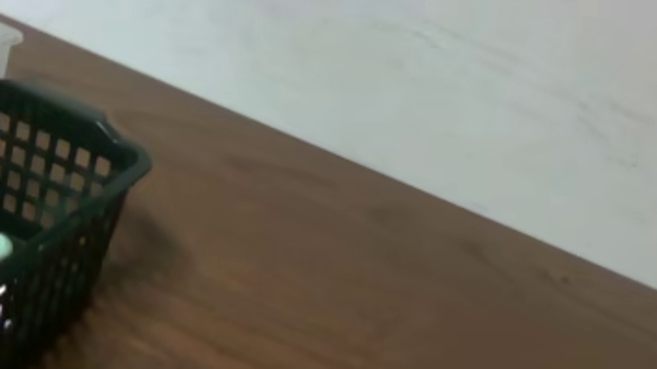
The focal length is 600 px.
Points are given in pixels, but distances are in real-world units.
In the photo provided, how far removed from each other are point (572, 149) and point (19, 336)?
499mm

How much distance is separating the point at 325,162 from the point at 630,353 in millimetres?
322

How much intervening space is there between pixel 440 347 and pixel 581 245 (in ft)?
0.934

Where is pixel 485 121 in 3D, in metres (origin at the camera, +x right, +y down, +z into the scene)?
(0.152, -0.060, 0.587)

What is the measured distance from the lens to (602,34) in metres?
0.538

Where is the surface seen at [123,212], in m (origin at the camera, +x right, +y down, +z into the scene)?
(-0.141, 0.020, 0.415)

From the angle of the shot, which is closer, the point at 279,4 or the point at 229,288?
the point at 229,288

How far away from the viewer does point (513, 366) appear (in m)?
0.419

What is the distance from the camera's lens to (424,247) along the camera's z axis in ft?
1.714

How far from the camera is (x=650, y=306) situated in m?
0.579

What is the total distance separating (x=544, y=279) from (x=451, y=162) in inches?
5.74

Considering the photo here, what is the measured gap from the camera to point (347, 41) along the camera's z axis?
580 millimetres

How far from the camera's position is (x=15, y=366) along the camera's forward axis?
27.8 centimetres

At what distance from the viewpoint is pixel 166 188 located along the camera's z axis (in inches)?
18.12

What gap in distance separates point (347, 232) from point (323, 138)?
151mm

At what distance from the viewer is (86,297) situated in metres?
0.333

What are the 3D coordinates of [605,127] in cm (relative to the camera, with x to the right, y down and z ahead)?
(26.1, -5.4, 56.8)

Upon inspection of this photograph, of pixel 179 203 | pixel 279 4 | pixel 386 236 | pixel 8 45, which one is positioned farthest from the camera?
pixel 279 4

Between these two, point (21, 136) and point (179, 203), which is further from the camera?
point (179, 203)

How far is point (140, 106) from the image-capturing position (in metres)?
0.562

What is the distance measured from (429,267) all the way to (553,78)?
217 mm

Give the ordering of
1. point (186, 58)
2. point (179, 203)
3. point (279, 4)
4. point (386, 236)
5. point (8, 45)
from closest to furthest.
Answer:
point (8, 45) → point (179, 203) → point (386, 236) → point (279, 4) → point (186, 58)
